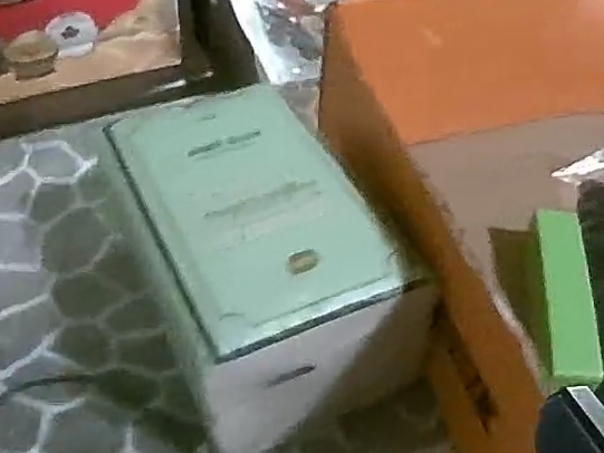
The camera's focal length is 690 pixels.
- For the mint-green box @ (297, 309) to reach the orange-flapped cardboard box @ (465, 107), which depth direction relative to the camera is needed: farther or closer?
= farther
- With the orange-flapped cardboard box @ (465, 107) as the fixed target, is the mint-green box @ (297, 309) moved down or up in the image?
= up
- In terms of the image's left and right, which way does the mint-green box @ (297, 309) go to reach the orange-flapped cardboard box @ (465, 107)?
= right
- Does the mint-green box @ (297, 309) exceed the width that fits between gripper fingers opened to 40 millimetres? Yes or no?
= Yes.
